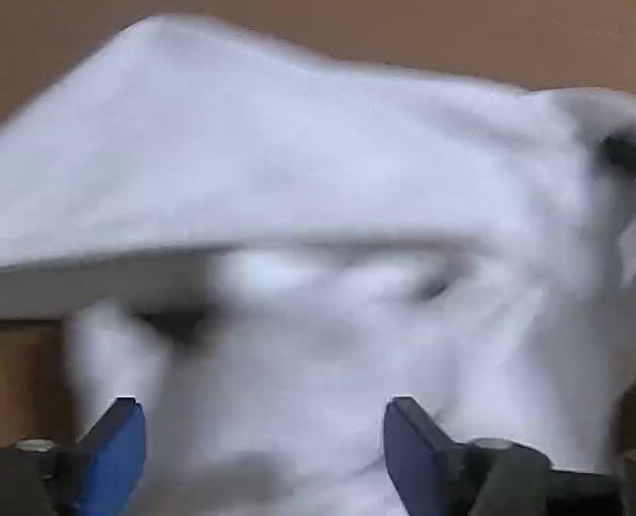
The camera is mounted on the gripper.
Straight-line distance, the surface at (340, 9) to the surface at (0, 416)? 34.6cm.
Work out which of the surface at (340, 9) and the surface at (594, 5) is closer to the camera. The surface at (340, 9).
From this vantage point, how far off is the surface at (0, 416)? 24.3cm.
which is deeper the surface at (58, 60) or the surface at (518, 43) The surface at (518, 43).
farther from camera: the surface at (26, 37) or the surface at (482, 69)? The surface at (482, 69).
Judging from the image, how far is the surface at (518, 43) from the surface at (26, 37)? 34.9cm.
